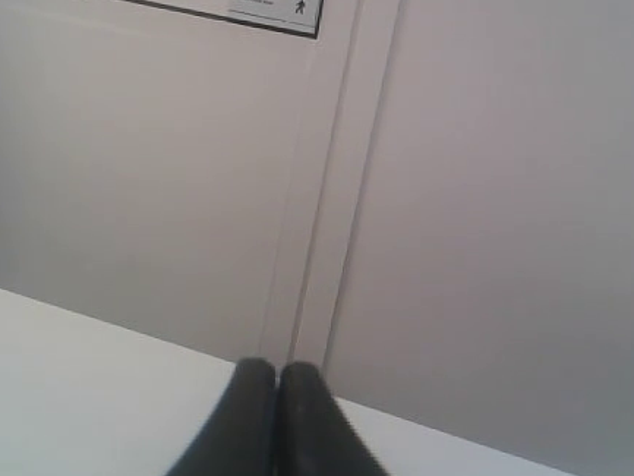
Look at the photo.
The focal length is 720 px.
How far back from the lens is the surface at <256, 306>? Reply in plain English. Somewhere near 1.26 metres.
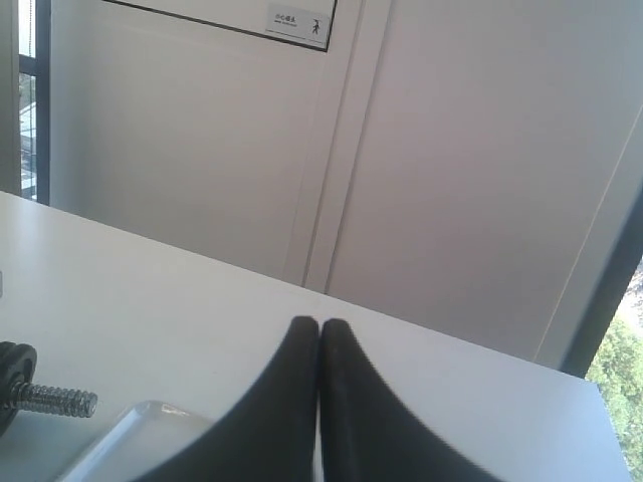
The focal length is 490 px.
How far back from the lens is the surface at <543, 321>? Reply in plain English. Somewhere near 1.14 metres.
